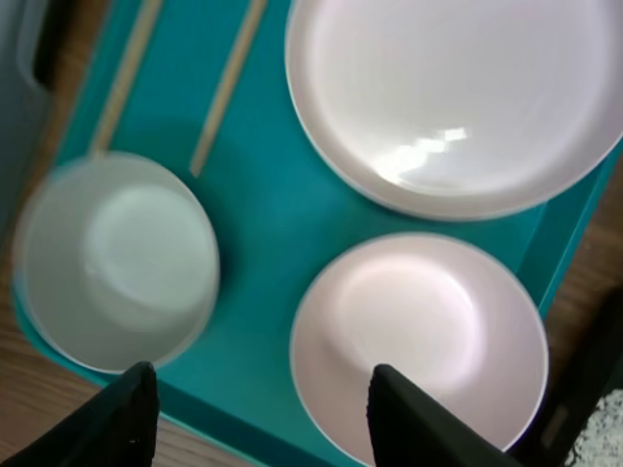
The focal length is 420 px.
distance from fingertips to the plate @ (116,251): 0.176 m
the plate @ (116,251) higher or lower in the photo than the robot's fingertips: higher
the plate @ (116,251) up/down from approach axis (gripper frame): 0.042 m down
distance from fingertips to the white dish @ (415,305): 0.145 m
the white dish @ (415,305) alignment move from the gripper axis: 0.079 m to the right, 0.053 m down
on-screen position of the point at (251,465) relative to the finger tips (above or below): below
